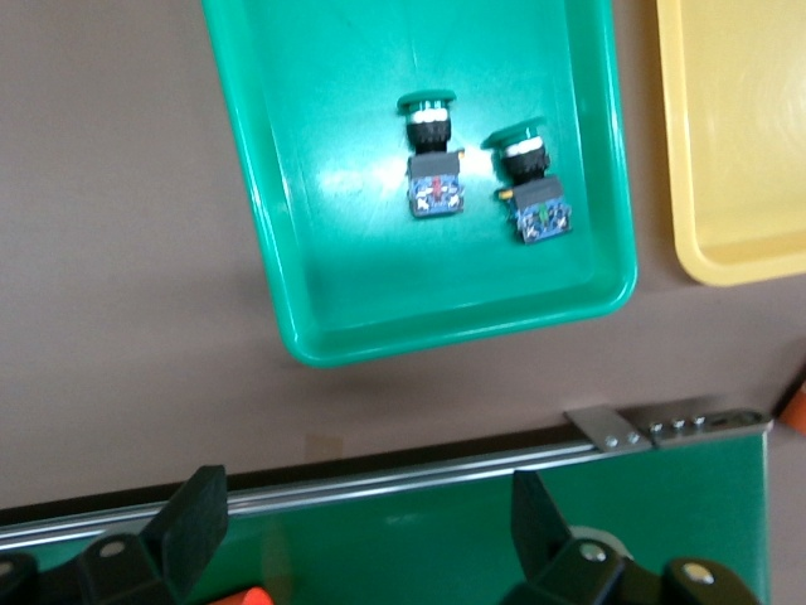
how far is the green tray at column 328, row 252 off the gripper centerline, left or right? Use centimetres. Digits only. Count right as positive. -4.4
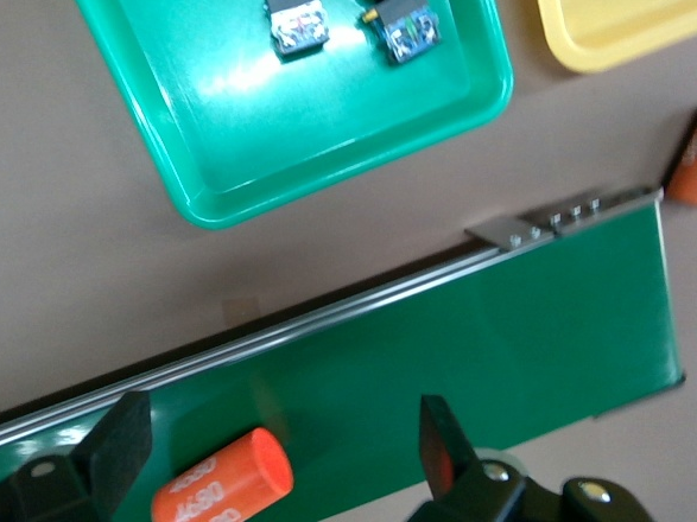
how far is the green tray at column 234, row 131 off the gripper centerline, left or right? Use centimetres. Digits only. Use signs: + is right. -4.9
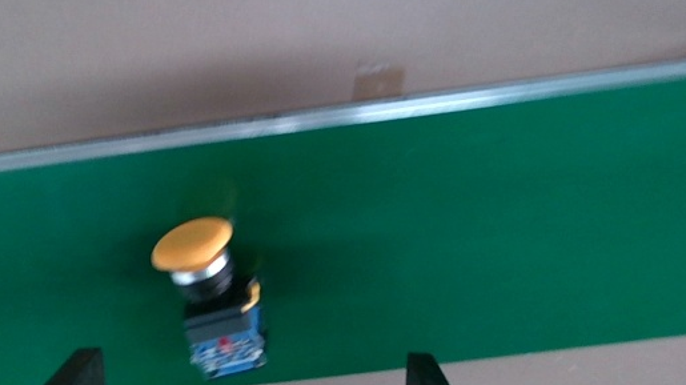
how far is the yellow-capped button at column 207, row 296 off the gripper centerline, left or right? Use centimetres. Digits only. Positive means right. -3.0
